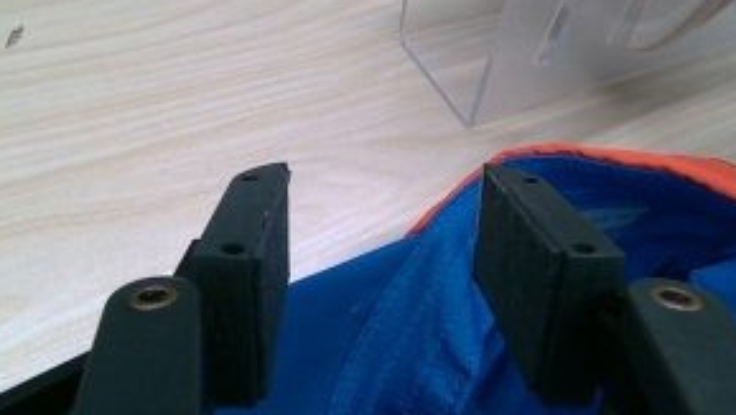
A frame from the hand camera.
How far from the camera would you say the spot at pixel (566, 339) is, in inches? Maybe 3.2 in.
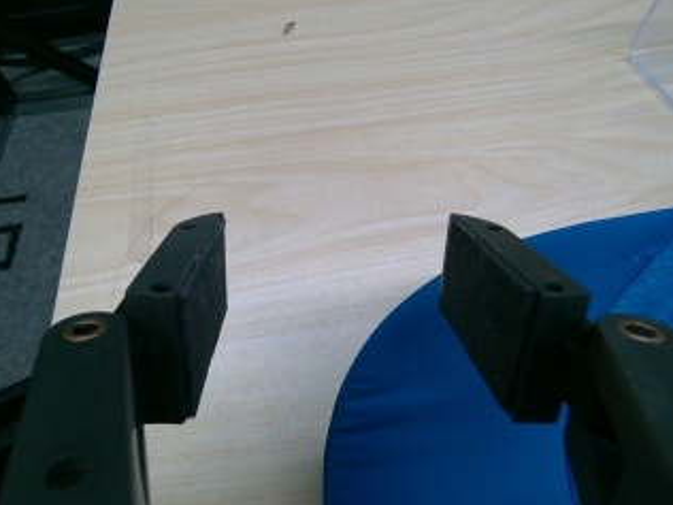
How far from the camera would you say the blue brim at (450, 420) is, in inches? Maybe 5.6 in.
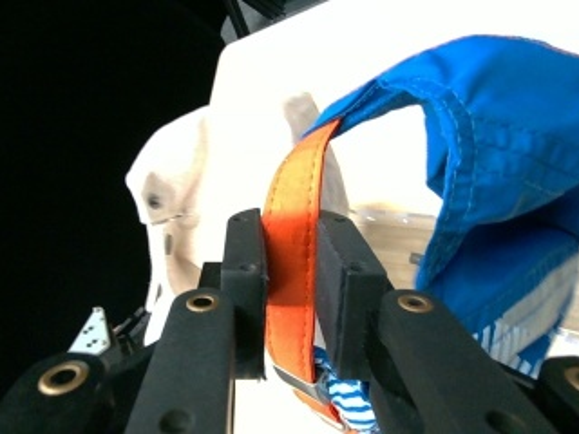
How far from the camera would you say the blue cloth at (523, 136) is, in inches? Maybe 4.1 in.
